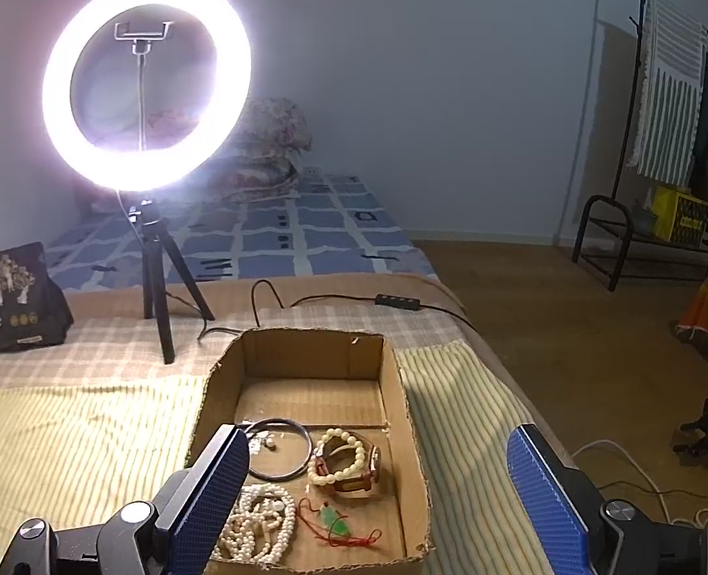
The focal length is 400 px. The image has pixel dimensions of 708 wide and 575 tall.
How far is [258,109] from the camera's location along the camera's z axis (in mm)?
1098

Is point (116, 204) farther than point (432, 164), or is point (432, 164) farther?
point (432, 164)

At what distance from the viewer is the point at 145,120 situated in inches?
15.62

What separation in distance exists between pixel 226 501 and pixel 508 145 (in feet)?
6.536

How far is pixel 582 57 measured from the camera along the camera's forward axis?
1.562 meters

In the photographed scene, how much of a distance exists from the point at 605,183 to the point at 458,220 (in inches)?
36.57

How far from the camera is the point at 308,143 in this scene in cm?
118.5

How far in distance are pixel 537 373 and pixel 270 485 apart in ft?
3.064

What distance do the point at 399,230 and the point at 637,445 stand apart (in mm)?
830

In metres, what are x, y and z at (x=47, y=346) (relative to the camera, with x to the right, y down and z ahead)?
(-0.462, 0.076, 0.469)

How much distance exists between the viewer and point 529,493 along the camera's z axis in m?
0.087

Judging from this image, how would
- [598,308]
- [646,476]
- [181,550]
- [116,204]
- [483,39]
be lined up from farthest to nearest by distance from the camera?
1. [483,39]
2. [598,308]
3. [116,204]
4. [646,476]
5. [181,550]

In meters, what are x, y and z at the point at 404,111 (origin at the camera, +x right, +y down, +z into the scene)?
(0.213, -0.781, 1.646)

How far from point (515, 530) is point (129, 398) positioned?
420 mm

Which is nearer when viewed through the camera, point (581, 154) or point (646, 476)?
point (646, 476)

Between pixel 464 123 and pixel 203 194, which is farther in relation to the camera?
pixel 464 123

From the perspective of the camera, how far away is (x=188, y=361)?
1.543 ft

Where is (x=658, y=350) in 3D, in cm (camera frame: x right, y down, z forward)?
(108.4, 20.4, 112.4)

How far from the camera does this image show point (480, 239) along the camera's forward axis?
1972mm

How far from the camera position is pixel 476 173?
1.814 meters

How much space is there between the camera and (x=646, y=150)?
4.590ft

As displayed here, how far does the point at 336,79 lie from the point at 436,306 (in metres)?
1.314

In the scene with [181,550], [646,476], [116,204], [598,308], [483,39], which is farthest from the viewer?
[483,39]
